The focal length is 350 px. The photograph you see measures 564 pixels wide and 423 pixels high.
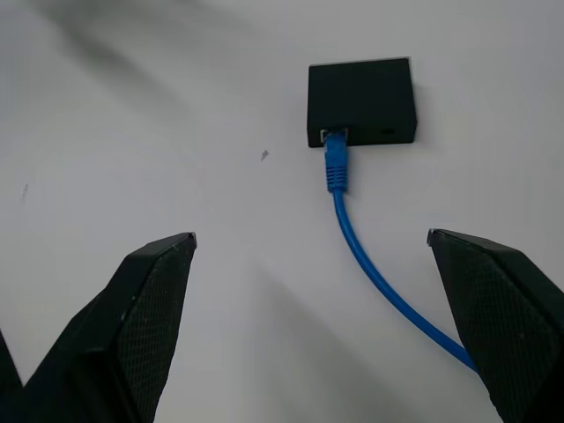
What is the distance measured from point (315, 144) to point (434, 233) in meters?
0.102

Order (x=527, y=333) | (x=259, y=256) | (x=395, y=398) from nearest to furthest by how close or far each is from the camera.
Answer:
1. (x=527, y=333)
2. (x=395, y=398)
3. (x=259, y=256)

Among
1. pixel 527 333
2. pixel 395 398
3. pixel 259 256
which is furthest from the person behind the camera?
pixel 259 256

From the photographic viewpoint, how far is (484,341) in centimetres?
7.5

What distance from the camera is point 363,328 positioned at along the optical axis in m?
0.149

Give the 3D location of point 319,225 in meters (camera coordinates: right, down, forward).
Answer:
(0.021, 0.007, 0.173)

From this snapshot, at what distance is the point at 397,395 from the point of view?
0.133 meters

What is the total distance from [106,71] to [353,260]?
22.7 centimetres

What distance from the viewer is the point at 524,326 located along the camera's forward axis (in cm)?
6.3

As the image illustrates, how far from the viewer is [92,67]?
0.859 ft

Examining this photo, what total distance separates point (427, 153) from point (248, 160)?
0.315ft

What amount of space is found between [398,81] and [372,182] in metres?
0.056

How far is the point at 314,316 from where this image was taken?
0.155m

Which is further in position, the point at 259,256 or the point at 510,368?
the point at 259,256

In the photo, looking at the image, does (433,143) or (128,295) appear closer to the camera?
(128,295)

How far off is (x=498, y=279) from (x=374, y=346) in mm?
86

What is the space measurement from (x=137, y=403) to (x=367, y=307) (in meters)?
0.112

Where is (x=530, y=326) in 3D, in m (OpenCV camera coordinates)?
(0.045, 0.021, 0.062)

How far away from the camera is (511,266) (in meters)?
0.070

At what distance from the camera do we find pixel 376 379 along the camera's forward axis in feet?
0.455

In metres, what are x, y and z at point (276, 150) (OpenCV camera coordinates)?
(-0.001, -0.035, 0.197)

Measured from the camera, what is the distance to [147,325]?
0.218 ft

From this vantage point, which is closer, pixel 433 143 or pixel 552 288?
pixel 552 288
